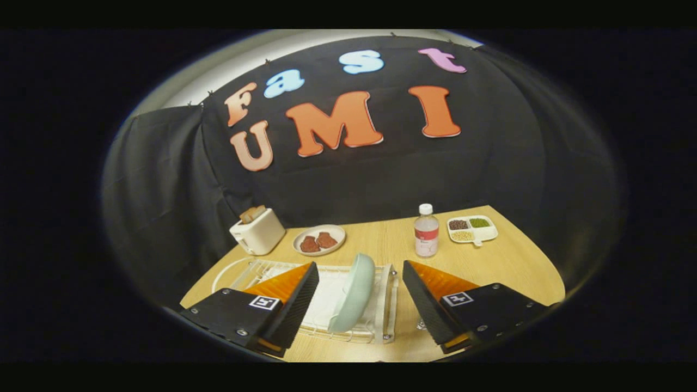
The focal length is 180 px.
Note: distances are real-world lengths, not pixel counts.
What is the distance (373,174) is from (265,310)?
617 mm

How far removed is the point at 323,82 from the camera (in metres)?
0.51

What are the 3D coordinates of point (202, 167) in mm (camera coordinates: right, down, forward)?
(-858, -238, 729)

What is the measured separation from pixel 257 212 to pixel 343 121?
50.7 cm

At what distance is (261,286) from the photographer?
0.10 m

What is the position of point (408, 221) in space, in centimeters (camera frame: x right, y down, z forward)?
(20.3, 7.7, 63.6)

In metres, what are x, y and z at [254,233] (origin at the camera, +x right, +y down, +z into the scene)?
(-0.351, 0.121, 0.558)

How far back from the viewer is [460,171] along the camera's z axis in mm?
572

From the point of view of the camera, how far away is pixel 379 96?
19.96 inches

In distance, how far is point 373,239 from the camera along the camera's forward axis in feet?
1.91

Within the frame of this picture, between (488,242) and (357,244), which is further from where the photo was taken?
(357,244)

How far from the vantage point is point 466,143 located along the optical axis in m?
0.52

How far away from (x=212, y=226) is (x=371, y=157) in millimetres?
1001

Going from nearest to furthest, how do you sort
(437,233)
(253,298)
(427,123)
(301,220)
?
(253,298)
(437,233)
(427,123)
(301,220)

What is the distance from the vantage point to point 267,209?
66.6cm

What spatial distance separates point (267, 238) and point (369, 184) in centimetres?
45.9

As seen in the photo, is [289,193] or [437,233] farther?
[289,193]

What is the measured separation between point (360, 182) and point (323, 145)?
0.22 metres

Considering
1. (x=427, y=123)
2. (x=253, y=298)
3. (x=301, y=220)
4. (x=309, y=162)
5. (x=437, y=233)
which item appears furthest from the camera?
(x=301, y=220)

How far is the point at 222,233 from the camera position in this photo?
0.87 m

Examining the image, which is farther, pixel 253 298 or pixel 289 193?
pixel 289 193

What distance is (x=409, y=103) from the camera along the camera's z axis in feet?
1.64

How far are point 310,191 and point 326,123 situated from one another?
0.33 meters
